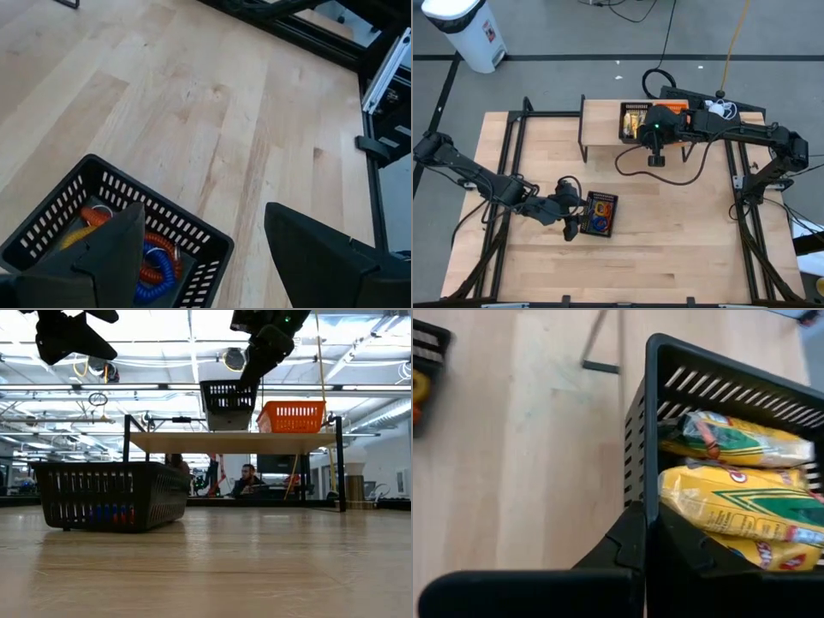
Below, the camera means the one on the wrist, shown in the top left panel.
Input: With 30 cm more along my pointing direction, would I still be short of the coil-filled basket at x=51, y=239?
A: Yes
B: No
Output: B
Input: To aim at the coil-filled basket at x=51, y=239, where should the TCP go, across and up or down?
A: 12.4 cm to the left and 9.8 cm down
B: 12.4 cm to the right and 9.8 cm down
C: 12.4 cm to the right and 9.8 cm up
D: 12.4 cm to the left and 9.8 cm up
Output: A
